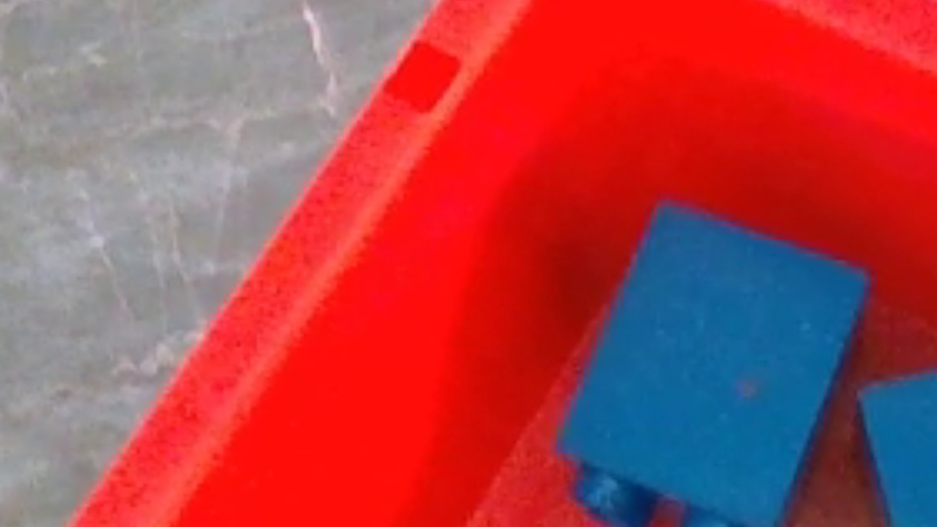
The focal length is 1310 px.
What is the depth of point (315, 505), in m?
0.158
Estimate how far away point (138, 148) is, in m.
0.240
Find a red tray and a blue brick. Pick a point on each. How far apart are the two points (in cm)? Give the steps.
Red tray: at (338, 525), depth ~ 16.7 cm
Blue brick: at (721, 345), depth ~ 17.5 cm
Offset across the image ~ 5.4 cm
Depth offset = 17.5 - 16.7 = 0.8 cm
Straight-line distance = sqrt(offset across the image**2 + depth offset**2) = sqrt(5.4**2 + 0.8**2) = 5.5 cm
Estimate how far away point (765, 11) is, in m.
0.144
